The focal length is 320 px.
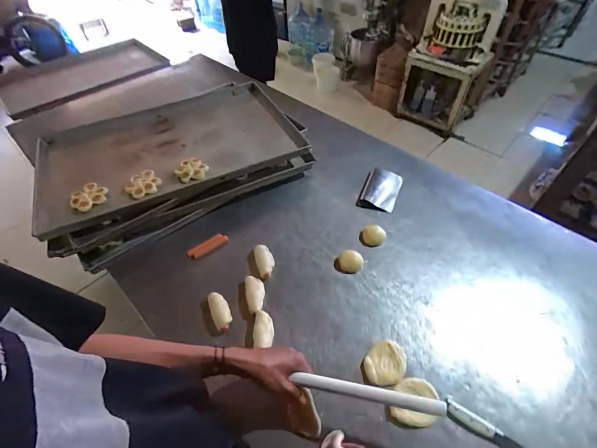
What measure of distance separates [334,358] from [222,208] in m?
0.498

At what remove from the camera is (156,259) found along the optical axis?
2.703 ft

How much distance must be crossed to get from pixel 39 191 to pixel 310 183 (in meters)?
0.717

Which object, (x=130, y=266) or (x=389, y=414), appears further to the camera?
(x=130, y=266)

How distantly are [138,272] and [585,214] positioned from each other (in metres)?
2.120

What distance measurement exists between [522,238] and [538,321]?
0.755 feet

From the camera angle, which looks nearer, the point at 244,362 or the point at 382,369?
the point at 244,362

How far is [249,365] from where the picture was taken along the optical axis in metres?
0.486

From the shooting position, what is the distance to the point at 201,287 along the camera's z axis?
82.1 centimetres

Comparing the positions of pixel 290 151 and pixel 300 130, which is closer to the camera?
pixel 290 151

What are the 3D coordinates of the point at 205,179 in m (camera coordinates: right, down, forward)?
(-0.246, -0.117, 0.832)

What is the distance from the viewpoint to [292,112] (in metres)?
1.288

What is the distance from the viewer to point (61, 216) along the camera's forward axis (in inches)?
29.89

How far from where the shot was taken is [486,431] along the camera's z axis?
538 mm

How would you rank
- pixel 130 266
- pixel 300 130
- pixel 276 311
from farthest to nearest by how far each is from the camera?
pixel 300 130, pixel 130 266, pixel 276 311

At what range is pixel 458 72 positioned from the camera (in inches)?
95.39

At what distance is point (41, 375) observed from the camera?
23.7 centimetres

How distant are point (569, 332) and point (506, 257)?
197 millimetres

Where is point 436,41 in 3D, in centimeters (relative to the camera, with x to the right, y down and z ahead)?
(103.9, -137.7, 237.6)

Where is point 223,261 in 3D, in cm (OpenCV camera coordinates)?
(-20.3, 10.1, 84.9)

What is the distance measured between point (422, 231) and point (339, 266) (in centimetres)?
27.2

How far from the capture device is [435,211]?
3.001 ft

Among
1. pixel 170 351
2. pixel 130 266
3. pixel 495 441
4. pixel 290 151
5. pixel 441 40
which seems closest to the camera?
pixel 170 351
